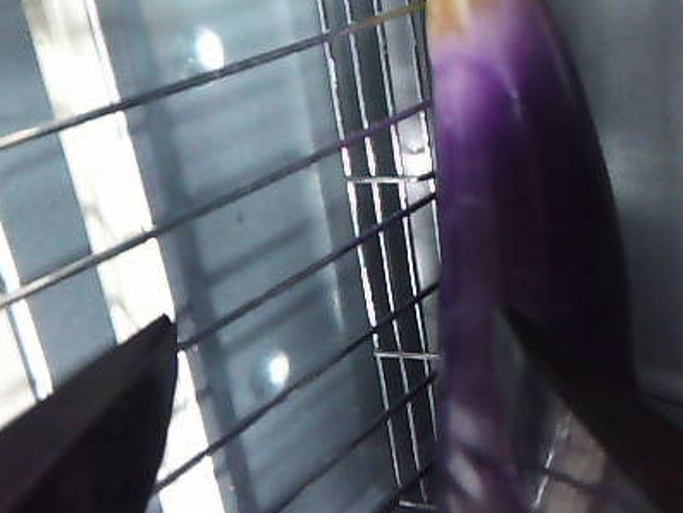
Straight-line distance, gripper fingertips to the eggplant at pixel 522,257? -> Around 3.1 cm, I'd say.
